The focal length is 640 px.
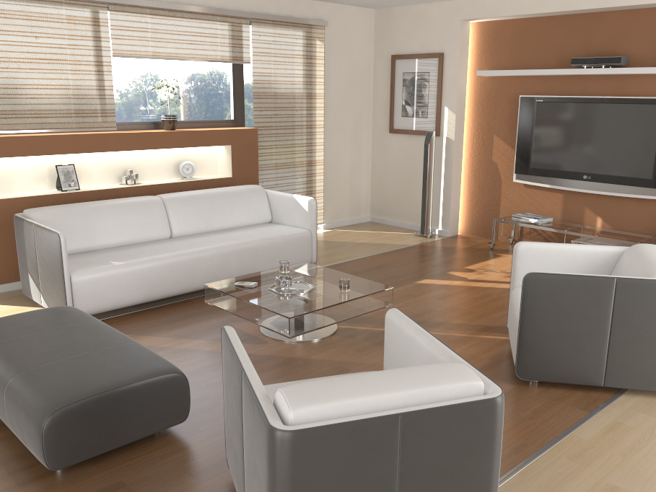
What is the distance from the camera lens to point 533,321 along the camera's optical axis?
3364 mm

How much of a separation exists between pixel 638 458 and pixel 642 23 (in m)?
4.28

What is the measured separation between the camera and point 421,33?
7.06 metres

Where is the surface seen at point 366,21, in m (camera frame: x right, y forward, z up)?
(0.44, 7.43, 2.60)

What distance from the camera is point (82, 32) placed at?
5283 millimetres

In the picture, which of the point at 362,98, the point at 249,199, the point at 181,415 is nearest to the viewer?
the point at 181,415

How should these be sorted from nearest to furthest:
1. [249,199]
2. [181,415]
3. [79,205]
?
[181,415]
[79,205]
[249,199]

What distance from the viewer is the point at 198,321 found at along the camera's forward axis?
14.7 feet

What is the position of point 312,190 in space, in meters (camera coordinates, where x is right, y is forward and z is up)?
(-0.18, 7.29, 0.63)

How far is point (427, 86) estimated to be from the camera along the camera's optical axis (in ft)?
23.3

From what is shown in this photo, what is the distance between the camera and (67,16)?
5185mm

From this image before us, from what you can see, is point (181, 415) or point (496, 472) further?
point (181, 415)

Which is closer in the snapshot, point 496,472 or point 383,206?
point 496,472

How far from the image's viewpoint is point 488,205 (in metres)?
7.04

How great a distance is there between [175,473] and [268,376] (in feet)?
3.27

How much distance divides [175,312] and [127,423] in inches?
75.8

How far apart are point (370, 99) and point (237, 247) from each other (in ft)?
11.0

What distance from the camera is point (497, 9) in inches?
249

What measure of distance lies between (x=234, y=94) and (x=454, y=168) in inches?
98.1

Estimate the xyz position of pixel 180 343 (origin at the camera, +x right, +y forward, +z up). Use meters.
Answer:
(-0.94, 4.09, -0.62)

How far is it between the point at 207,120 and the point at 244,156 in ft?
1.73

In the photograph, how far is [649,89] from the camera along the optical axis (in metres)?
5.64

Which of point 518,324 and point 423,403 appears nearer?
point 423,403
